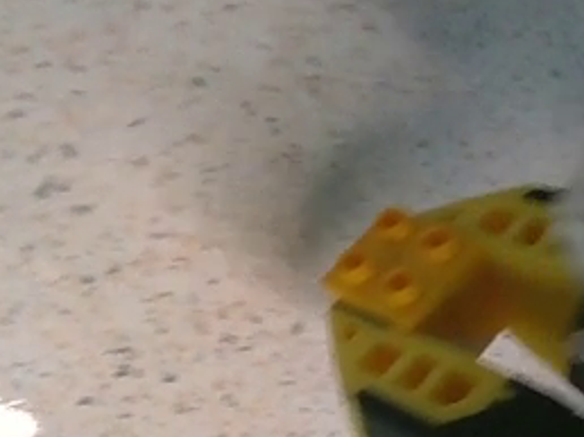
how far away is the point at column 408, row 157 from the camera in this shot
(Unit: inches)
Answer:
approximately 11.5 inches
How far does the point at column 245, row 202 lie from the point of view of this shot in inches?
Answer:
approximately 10.0 inches
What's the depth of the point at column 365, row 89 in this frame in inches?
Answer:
approximately 10.6 inches
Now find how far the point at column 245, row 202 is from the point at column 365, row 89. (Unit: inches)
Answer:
approximately 2.0 inches
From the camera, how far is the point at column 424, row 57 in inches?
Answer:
approximately 11.1 inches
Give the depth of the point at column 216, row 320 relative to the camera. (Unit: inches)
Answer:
approximately 10.2 inches
